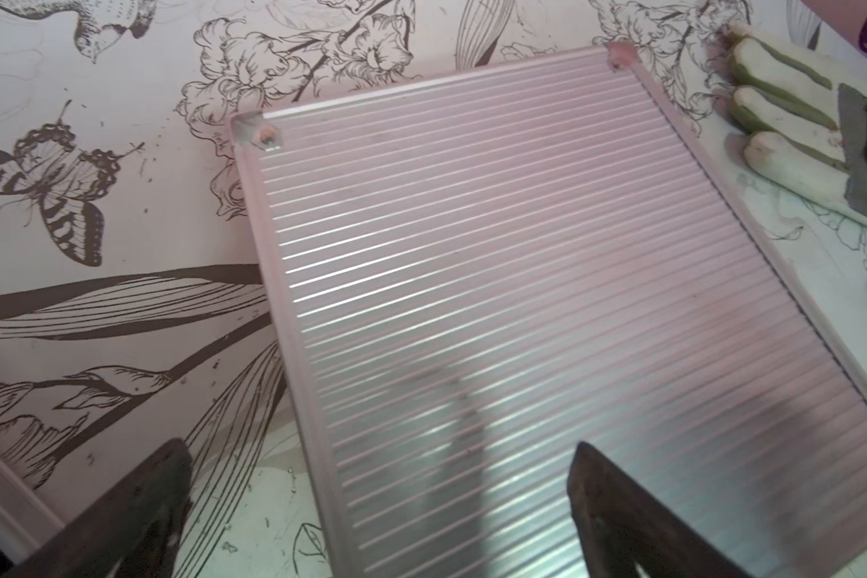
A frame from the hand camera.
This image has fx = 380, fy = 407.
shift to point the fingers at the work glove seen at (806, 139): Right by 12.3 inches, up by 1.1 inches
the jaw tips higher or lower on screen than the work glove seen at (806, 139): Lower
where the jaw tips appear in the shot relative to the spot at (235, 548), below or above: Above
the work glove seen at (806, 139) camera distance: 10.9 inches
